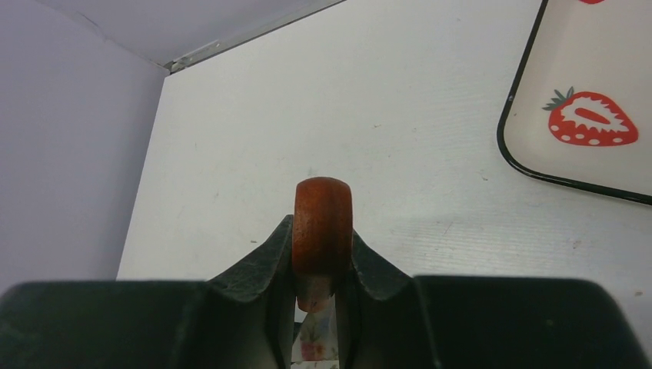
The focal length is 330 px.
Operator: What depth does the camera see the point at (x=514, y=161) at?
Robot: 28.0 cm
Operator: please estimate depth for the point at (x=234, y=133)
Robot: 56.1 cm
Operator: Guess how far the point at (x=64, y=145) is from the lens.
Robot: 65.6 cm
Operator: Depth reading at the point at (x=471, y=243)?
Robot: 30.1 cm
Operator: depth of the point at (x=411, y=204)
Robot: 34.4 cm
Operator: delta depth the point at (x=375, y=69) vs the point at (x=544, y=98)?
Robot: 12.5 cm
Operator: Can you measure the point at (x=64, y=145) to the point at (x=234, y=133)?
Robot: 37.8 cm
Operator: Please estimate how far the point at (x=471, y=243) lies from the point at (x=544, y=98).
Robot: 14.4 cm
